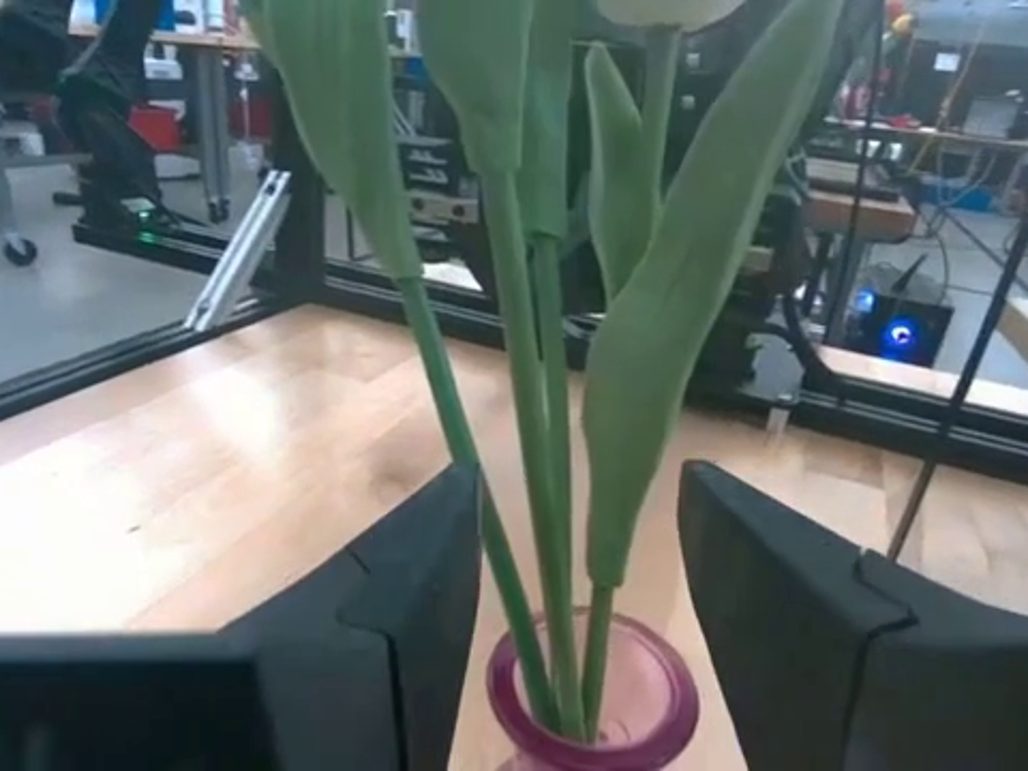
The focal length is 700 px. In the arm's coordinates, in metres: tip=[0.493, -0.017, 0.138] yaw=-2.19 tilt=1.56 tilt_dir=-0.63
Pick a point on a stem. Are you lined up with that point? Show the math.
Stem: at (540, 699)
Spot straight below the gripper: (545, 732)
Offset right in the image ≈ -0.001 m
Offset up in the image ≈ 0.005 m
Image right, in the arm's axes = (cos(yaw), sin(yaw)) = (cos(-2.19), sin(-2.19)) = (-0.580, -0.814)
Image up, in the arm's axes = (-sin(yaw), cos(yaw)) = (0.814, -0.580)
Move = offset right × image right + offset up × image up = -0.001 × (-0.580, -0.814) + 0.005 × (0.814, -0.580) = (0.005, -0.002) m
New position = tip + move = (0.493, -0.017) + (0.005, -0.002) = (0.498, -0.019) m
Distance to move = √(0.005² + (-0.002)²) = 0.005 m
Lined up (within 0.02 m)? 0.005 < 0.02, so yes
